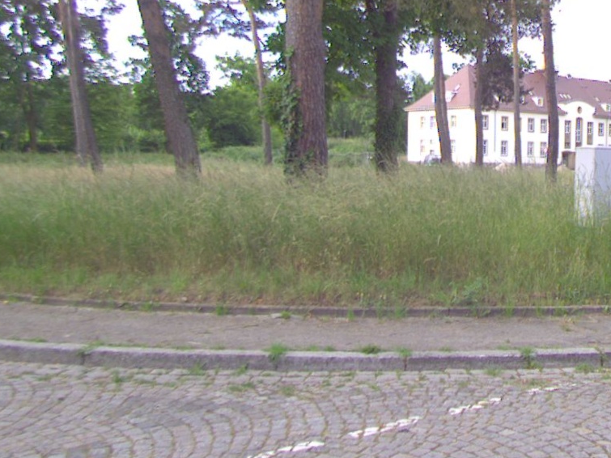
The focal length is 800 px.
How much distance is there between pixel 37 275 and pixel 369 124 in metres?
13.1

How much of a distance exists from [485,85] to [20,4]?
31112 mm

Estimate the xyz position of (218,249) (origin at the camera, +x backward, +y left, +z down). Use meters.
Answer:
(-8.69, 0.84, 0.19)

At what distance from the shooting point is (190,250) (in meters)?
8.74

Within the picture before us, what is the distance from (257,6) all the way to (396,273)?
1465 cm

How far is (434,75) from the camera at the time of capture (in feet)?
158

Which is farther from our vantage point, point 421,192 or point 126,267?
point 421,192

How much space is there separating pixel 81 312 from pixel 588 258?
5004mm

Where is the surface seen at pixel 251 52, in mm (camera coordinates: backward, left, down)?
(-18716, 1174, -3886)

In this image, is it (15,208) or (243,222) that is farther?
(15,208)

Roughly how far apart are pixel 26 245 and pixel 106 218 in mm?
947

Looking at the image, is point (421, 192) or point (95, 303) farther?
point (421, 192)

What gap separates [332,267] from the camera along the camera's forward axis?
8.21 meters

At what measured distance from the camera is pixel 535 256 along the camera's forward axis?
26.5ft

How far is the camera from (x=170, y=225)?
9028mm

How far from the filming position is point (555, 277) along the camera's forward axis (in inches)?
308

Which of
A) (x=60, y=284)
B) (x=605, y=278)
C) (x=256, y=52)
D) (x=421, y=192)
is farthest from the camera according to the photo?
(x=256, y=52)

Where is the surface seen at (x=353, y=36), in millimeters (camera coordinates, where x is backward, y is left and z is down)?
(-18874, -1130, -4355)

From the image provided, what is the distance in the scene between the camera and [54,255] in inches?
359

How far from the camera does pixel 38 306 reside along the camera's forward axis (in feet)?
27.3

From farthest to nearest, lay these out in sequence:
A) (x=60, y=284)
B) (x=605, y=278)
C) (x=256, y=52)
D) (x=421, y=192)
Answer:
(x=256, y=52)
(x=421, y=192)
(x=60, y=284)
(x=605, y=278)

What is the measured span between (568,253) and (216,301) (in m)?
3.70

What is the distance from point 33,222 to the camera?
30.3 ft
